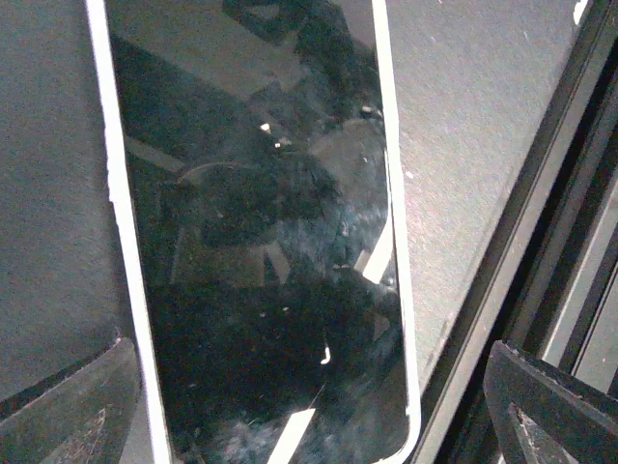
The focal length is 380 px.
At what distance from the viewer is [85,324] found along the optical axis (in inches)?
3.96

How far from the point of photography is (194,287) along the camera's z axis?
0.11 m

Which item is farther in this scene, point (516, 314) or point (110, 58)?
point (516, 314)

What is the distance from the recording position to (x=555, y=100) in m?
0.14

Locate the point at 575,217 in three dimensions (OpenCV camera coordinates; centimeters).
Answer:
(10.1, -0.7, 14.2)

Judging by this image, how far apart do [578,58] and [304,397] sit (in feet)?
0.51

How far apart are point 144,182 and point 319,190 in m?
0.05

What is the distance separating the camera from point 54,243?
0.10 meters

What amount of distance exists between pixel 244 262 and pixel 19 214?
58 millimetres

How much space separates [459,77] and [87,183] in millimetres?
119

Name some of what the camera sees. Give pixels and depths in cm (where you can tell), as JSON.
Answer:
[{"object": "black metal rail", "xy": [541, 193], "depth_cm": 13.7}, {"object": "pale white-rimmed phone case", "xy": [397, 232], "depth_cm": 12.2}, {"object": "dark-glass-screened phone", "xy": [261, 242]}]

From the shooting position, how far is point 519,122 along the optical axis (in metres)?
0.13

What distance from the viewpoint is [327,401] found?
11.8cm

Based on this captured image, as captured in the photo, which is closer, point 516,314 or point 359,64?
point 359,64

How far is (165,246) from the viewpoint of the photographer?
0.10m

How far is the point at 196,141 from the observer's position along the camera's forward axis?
0.10 m

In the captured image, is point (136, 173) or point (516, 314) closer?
point (136, 173)

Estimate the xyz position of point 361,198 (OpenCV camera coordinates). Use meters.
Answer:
(0.016, -0.011, 0.118)
